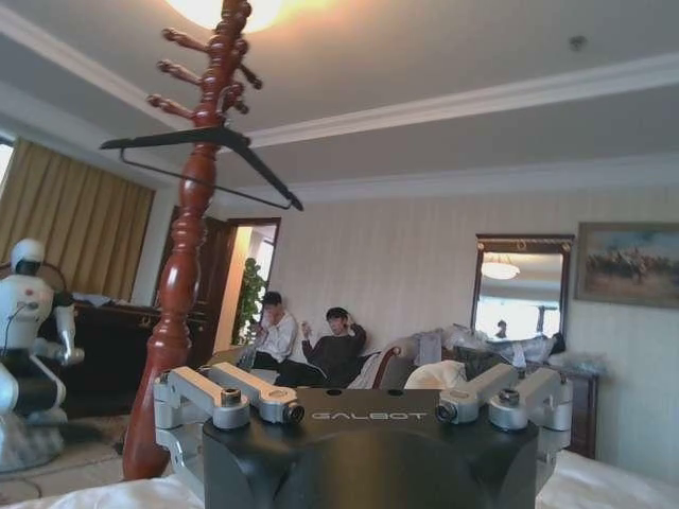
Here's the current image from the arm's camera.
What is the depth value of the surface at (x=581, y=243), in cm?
About 318.6 centimetres.
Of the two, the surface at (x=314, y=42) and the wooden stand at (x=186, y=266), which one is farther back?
The surface at (x=314, y=42).
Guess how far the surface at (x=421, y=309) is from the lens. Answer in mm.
About 3787 millimetres.
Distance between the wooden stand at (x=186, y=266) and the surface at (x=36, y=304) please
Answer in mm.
About 1866 millimetres.
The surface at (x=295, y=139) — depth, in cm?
About 376.6 centimetres.
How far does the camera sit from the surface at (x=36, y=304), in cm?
About 223.7 centimetres.
